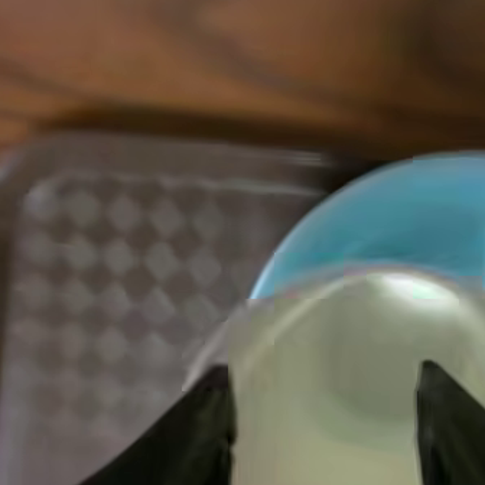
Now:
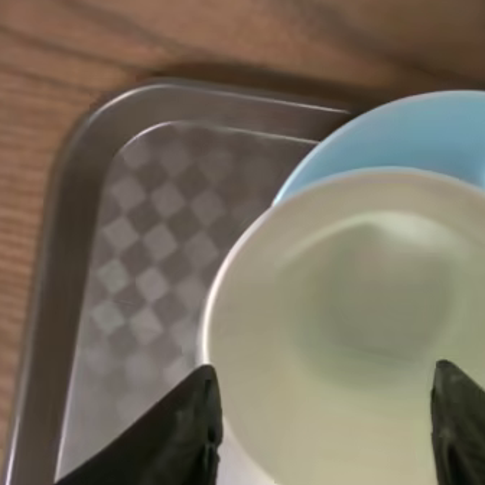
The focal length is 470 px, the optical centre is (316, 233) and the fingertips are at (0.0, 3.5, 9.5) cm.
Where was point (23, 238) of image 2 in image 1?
out of view
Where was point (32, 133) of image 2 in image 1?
out of view
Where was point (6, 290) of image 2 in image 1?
out of view
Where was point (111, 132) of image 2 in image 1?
[11, 190]
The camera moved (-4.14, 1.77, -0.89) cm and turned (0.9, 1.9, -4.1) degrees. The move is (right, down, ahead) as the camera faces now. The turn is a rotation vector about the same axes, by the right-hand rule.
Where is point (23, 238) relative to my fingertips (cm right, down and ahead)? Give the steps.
Same point in image 1: out of view, so can't triangulate
Estimated depth ≈ 20.4 cm
Right of the camera = (x - centre x) * depth / focal length = (23 - 316) * 20.4 / 470 = -12.7 cm
Down from the camera = (y - centre y) * depth / focal length = (238 - 233) * 20.4 / 470 = 0.2 cm
From the fingertips = (right, down, depth) - fingertips = (-12.7, 0.2, 20.4) - (0.0, 3.5, 9.5) = (-12.7, -3.3, 10.9) cm
Would closing now pinch that exact spot? no
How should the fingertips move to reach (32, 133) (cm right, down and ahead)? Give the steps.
Same point in image 1: out of view, so can't triangulate
Estimated depth ≈ 20.3 cm
Right of the camera ≈ -12.4 cm
Down from the camera ≈ -4.4 cm
From the fingertips = (right, down, depth) - fingertips = (-12.4, -4.4, 20.3) - (0.0, 3.5, 9.5) = (-12.4, -7.9, 10.8) cm
Would closing now pinch that exact spot? no
